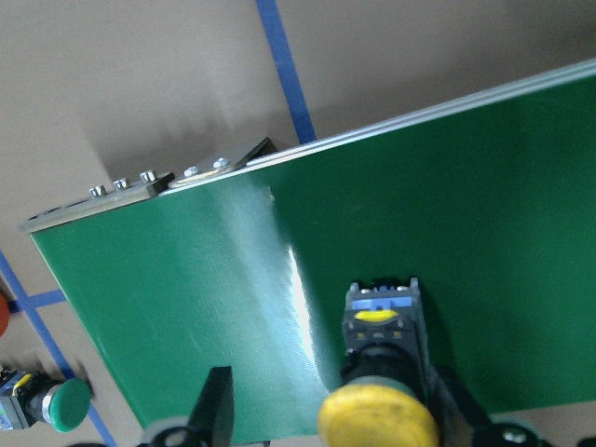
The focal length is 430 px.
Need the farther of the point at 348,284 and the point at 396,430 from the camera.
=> The farther one is the point at 348,284.
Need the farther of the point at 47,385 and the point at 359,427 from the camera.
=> The farther one is the point at 47,385.
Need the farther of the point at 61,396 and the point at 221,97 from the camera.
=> The farther one is the point at 61,396.
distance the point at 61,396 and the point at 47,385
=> About 2.3 cm apart.
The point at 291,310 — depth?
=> Its depth is about 20.6 cm.
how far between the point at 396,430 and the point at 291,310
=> My estimate is 8.5 cm.
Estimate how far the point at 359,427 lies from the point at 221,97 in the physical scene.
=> Just about 18.5 cm.
